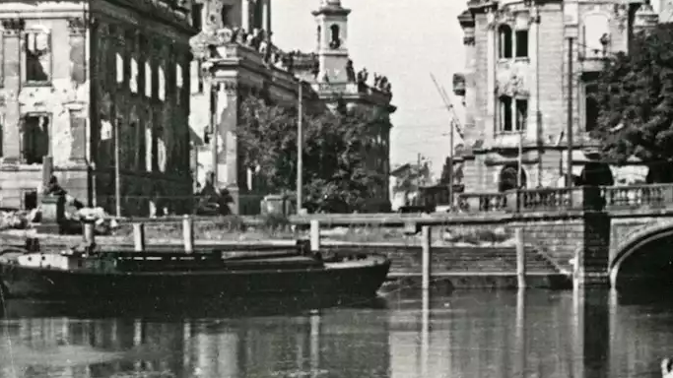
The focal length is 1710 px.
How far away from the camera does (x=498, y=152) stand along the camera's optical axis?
79.4 m

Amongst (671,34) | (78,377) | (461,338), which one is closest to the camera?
(78,377)

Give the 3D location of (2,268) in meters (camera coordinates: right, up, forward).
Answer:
(-11.15, -2.65, 57.24)

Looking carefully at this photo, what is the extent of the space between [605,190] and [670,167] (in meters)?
11.3

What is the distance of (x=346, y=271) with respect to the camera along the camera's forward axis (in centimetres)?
6273

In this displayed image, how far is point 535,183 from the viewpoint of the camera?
79.2m

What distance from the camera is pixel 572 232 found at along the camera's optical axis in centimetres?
6590

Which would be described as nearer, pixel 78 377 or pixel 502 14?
pixel 78 377

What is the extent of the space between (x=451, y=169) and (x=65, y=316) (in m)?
29.3

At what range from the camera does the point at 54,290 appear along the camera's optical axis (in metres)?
56.9

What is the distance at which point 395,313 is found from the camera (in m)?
56.9

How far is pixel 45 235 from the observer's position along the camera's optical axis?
66.0 meters

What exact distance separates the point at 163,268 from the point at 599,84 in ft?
85.5

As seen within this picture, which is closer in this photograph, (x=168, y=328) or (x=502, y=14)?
(x=168, y=328)

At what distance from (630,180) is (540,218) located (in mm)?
10134

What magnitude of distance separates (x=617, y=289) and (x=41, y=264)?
22.1 metres

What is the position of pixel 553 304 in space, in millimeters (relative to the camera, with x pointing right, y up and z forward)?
(7525, -4019, 59449)

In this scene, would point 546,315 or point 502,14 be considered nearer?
point 546,315

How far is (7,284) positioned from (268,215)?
18.1 m

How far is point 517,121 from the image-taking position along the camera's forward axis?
79.3 m

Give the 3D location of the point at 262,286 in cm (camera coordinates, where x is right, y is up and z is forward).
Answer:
(-260, -346, 6039)

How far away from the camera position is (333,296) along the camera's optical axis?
61662 millimetres

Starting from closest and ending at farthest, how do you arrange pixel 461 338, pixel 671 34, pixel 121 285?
pixel 461 338 < pixel 121 285 < pixel 671 34
